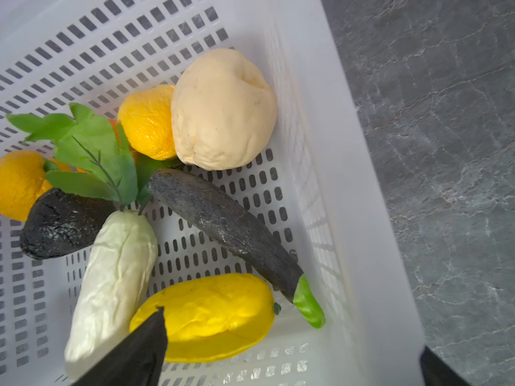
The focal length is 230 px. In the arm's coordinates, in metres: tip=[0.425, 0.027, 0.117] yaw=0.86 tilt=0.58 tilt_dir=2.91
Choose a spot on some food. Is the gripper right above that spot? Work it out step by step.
Food: pixel (224, 104)
Spot straight below the gripper: (294, 276)
Error right in the image: about -0.036 m
Error up in the image: about 0.103 m
Image right, in the arm's axes = (cos(yaw), sin(yaw)) = (cos(0.86), sin(0.86)) = (0.652, 0.758)
Image up, in the arm's axes = (-sin(yaw), cos(yaw)) = (-0.758, 0.652)
Move = error right * image right + error up * image up = -0.036 * (0.652, 0.758) + 0.103 * (-0.758, 0.652) = (-0.102, 0.040) m
Target = tip + move = (0.425, 0.027) + (-0.102, 0.040) = (0.323, 0.067) m
Distance to move = sqrt((-0.102)^2 + 0.040^2) = 0.110 m
Lined up (within 0.02 m)? 0.110 >= 0.02, so no
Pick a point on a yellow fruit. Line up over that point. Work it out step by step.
Yellow fruit: pixel (145, 108)
Spot straight below the gripper: (294, 276)
Error right in the image: about -0.101 m
Error up in the image: about 0.111 m
Image right, in the arm's axes = (cos(yaw), sin(yaw)) = (cos(0.86), sin(0.86)) = (0.652, 0.758)
Image up, in the arm's axes = (-sin(yaw), cos(yaw)) = (-0.758, 0.652)
Move = error right * image right + error up * image up = -0.101 * (0.652, 0.758) + 0.111 * (-0.758, 0.652) = (-0.150, -0.004) m
Target = tip + move = (0.425, 0.027) + (-0.150, -0.004) = (0.275, 0.023) m
Distance to move = sqrt((-0.150)^2 + (-0.004)^2) = 0.150 m
Already lined up (within 0.02 m)? 0.150 >= 0.02, so no
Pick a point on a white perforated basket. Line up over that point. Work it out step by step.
White perforated basket: pixel (84, 51)
Spot straight below the gripper: (294, 276)
Error right in the image: about -0.130 m
Error up in the image: about 0.142 m
Image right, in the arm's axes = (cos(yaw), sin(yaw)) = (cos(0.86), sin(0.86)) = (0.652, 0.758)
Image up, in the arm's axes = (-sin(yaw), cos(yaw)) = (-0.758, 0.652)
Move = error right * image right + error up * image up = -0.130 * (0.652, 0.758) + 0.142 * (-0.758, 0.652) = (-0.192, -0.006) m
Target = tip + move = (0.425, 0.027) + (-0.192, -0.006) = (0.233, 0.021) m
Distance to move = sqrt((-0.192)^2 + (-0.006)^2) = 0.192 m
Already lined up (within 0.02 m)? 0.192 >= 0.02, so no
